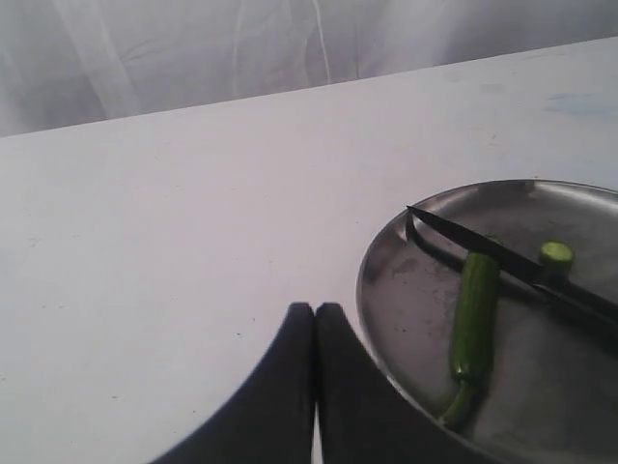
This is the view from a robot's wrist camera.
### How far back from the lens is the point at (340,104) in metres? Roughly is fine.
About 0.64 meters.

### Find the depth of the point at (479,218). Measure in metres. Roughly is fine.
About 0.39 meters.

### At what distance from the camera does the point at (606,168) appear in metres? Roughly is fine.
About 0.43 meters.

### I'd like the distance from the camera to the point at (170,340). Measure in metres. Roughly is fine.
About 0.32 meters.

